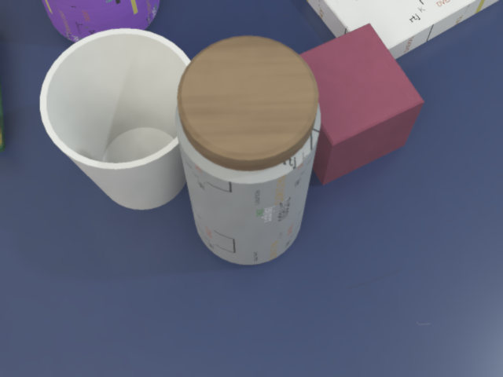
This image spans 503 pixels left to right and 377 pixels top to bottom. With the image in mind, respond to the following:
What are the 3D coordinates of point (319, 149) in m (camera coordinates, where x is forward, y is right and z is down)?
(0.407, 0.038, -0.022)

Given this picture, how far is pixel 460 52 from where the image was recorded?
47.0cm

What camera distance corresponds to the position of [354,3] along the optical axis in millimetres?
459

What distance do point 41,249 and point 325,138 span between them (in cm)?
17.5

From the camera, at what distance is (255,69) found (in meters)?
0.30

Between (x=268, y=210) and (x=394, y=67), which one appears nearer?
(x=268, y=210)

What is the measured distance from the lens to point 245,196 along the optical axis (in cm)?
31.3

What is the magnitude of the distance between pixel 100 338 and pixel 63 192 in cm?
9.1

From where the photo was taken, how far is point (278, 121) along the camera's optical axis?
287 mm

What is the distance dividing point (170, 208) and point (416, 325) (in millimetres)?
156

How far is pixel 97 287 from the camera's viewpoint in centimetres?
41.1

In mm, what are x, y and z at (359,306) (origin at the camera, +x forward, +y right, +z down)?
(407, 60, 66)

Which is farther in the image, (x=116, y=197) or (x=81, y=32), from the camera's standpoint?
(x=81, y=32)

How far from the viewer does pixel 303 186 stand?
33.9cm

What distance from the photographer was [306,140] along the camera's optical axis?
29.6 cm

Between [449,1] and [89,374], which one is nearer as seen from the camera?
[89,374]

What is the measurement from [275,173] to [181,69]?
0.10m
